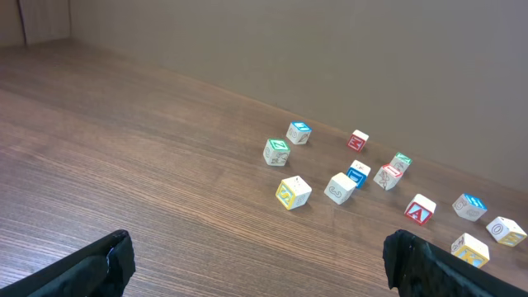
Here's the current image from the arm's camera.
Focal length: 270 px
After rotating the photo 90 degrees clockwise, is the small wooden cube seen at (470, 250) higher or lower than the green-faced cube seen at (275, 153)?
Lower

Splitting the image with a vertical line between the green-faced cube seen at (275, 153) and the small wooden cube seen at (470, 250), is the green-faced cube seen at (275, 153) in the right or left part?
Left

